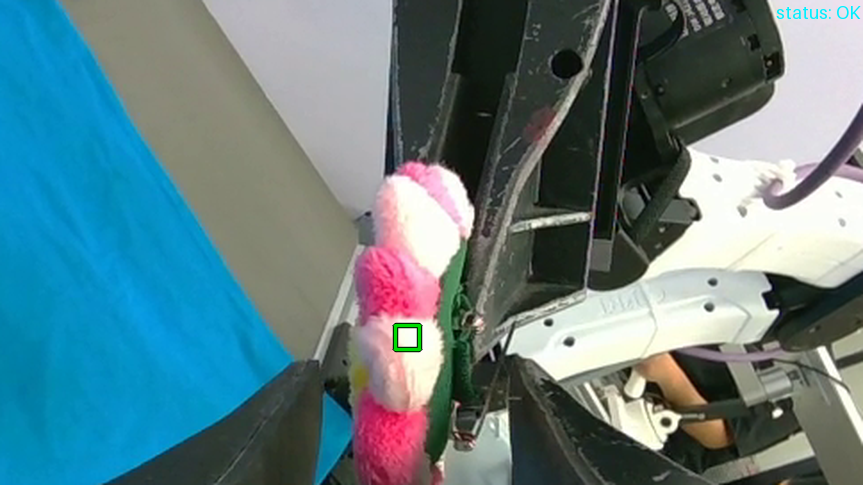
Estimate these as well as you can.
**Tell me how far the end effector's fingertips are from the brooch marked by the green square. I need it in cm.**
about 5cm

